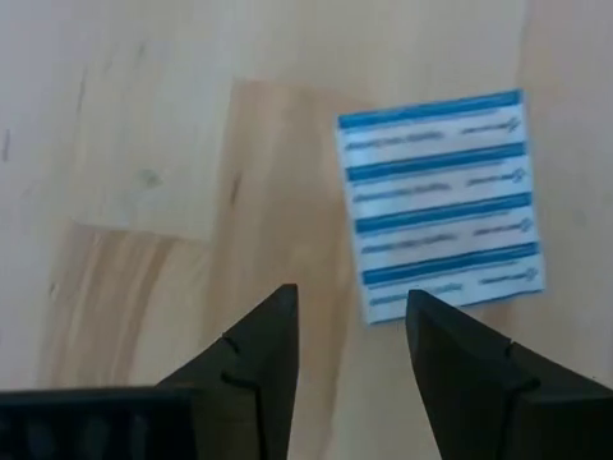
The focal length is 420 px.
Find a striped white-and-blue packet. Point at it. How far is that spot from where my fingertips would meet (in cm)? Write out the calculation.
Where the fingertips would meet: pixel (358, 305), depth ≈ 11.0 cm
Striped white-and-blue packet: pixel (434, 157), depth ≈ 12.6 cm
Forward = object depth - fingertip depth = 12.6 - 11.0 = 1.6 cm
Right of the fingertips ≈ 2.5 cm
Down from the fingertips ≈ -4.2 cm
Distance = √(forward² + right² + down²) = √(1.6² + 2.5² + (-4.2)²) = 5.1 cm
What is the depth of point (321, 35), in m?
0.12
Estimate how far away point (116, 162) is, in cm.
11.7
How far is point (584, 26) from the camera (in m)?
0.13
